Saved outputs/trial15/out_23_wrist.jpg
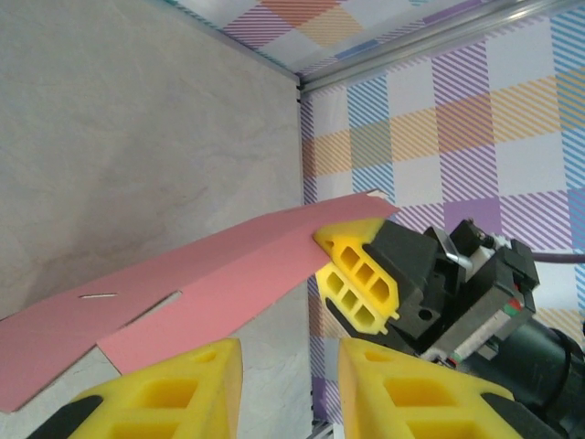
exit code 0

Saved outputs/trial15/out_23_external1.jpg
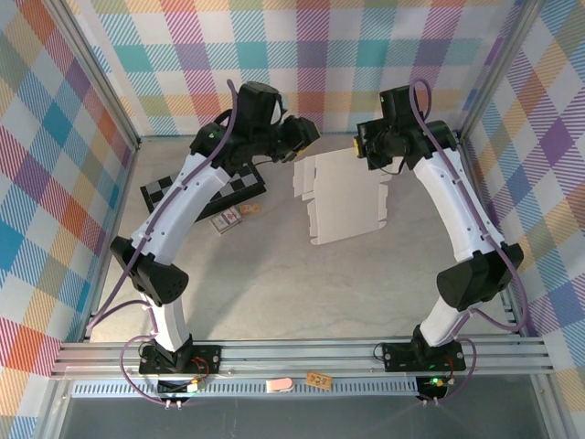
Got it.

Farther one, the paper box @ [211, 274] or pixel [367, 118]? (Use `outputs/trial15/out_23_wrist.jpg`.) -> pixel [367, 118]
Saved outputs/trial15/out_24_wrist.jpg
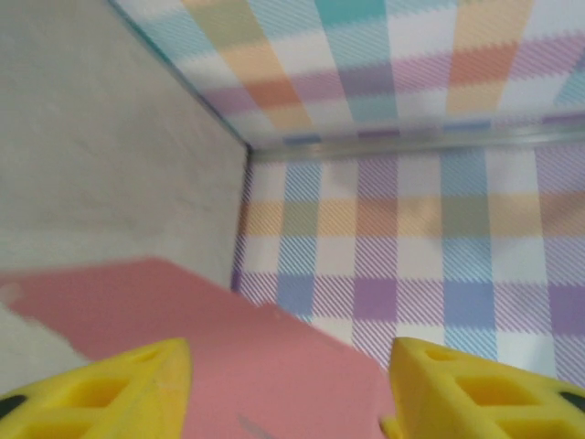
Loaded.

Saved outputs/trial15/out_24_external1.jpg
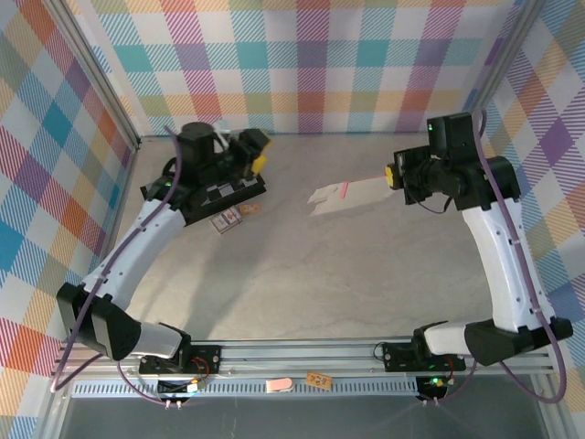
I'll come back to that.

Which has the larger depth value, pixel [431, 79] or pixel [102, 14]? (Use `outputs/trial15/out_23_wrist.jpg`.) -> pixel [431, 79]
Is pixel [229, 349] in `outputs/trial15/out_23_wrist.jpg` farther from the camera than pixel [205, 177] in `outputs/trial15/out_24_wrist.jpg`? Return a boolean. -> false
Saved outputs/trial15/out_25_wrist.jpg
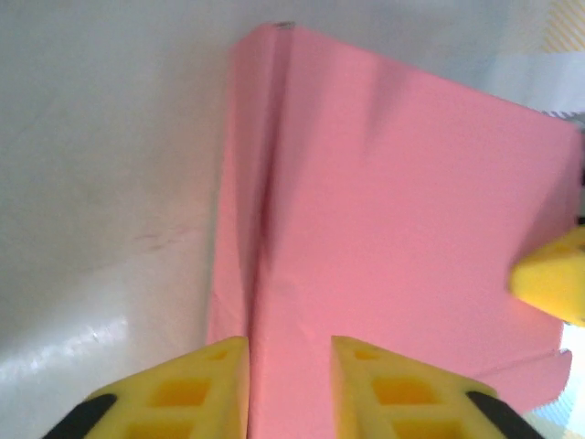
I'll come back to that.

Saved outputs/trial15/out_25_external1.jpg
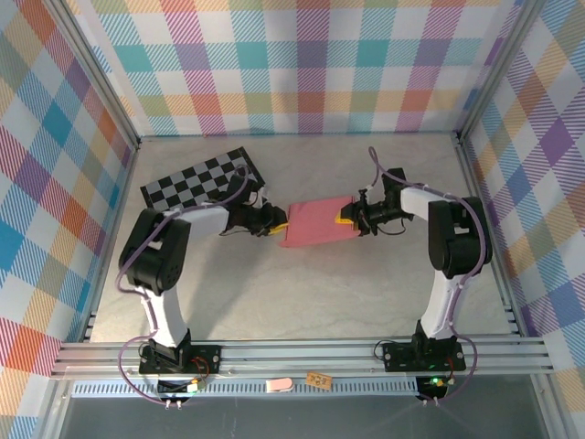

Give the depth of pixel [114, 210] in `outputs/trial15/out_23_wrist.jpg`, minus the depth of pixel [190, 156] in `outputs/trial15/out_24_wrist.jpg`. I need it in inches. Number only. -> -8.3
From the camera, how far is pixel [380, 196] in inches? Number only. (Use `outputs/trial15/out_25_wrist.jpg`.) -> 5.5
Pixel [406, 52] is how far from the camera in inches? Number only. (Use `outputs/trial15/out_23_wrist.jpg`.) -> 26.0
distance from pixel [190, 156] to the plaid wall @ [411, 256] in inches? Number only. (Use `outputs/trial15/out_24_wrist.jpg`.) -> 18.9
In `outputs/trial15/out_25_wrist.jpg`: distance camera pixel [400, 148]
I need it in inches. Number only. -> 5.6
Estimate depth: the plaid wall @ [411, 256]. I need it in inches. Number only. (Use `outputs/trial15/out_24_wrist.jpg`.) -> 29.2
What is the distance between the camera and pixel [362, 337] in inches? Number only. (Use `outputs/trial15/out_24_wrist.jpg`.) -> 28.9
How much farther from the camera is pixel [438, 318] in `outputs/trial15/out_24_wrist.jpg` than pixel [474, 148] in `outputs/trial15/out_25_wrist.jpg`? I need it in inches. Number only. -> 21.0
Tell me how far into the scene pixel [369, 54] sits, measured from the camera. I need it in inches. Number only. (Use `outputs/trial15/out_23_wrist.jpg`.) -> 27.5
